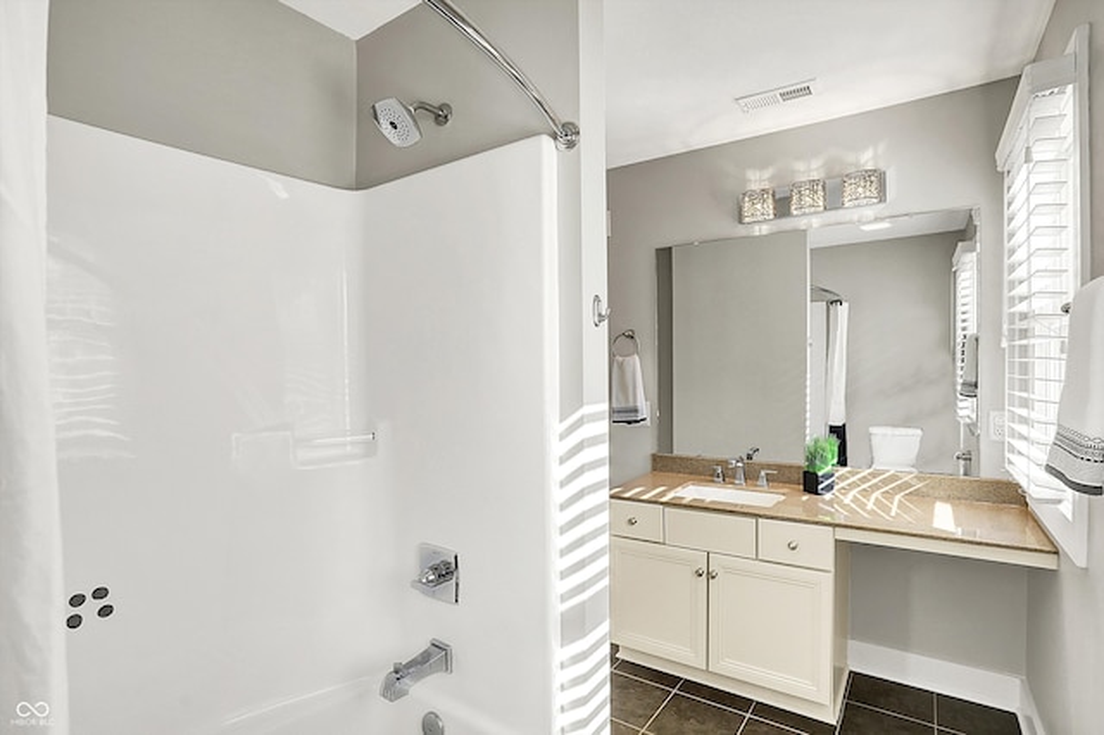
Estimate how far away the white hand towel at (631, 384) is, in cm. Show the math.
Opposite edges: (630, 354), (630, 423)
True span ≈ 38.3 cm
Span in pixels = 423 − 354 = 69 px
Focal length ≈ 580 px
Depth = focal length × true span / span in pixels = 580 × 38.3 / 69 = 321.9 cm
